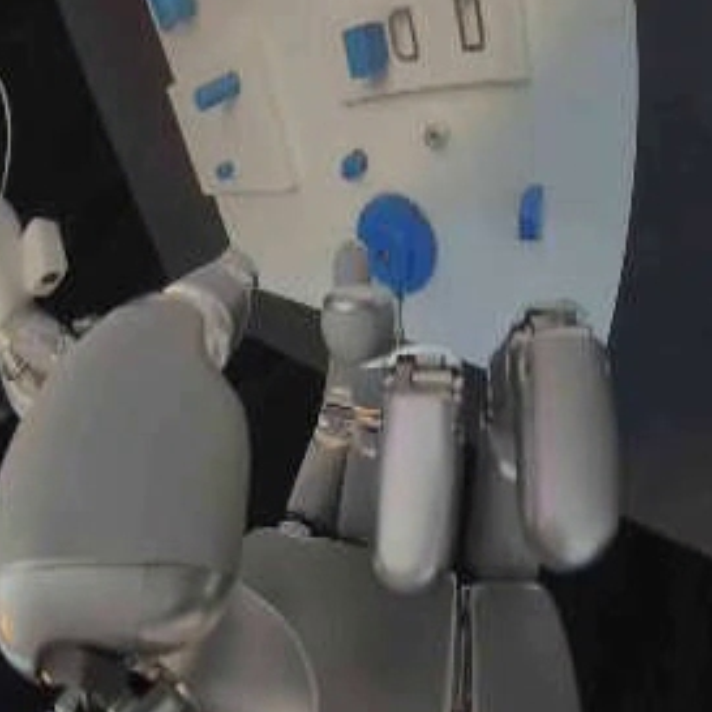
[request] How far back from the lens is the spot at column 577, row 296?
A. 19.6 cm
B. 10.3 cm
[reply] A. 19.6 cm
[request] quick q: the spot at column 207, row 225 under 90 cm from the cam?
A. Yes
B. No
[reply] A. Yes
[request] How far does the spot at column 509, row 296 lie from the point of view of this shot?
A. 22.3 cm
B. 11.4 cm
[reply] A. 22.3 cm
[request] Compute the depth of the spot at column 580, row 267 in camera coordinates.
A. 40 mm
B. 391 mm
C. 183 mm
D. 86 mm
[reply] C. 183 mm
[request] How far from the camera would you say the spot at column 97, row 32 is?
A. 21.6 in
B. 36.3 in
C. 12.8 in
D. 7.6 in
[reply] C. 12.8 in
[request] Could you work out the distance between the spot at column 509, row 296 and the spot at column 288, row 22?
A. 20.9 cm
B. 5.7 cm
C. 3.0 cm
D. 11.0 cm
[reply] A. 20.9 cm
